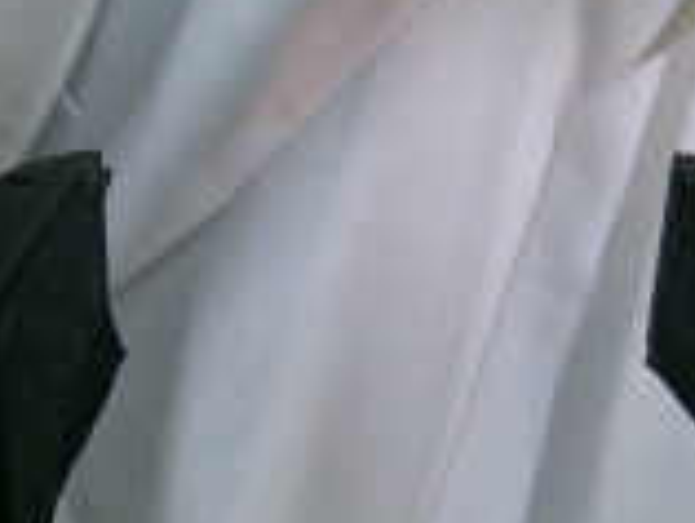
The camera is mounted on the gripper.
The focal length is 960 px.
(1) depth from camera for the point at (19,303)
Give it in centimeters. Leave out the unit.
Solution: 7.9
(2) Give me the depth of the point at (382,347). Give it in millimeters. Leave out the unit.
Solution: 209
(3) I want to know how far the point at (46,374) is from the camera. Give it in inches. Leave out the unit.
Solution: 3.4
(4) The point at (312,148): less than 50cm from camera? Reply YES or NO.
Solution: YES
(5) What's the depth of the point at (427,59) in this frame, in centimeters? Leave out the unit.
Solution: 21.3
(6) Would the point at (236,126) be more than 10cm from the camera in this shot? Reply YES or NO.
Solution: YES
